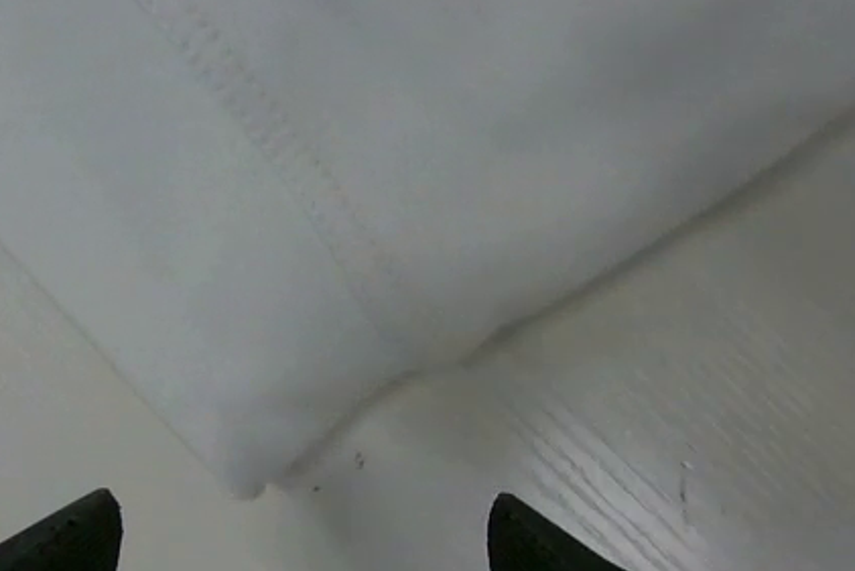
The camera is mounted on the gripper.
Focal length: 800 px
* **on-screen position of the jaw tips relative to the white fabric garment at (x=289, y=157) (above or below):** below
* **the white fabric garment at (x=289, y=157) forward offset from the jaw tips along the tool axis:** 6 centimetres
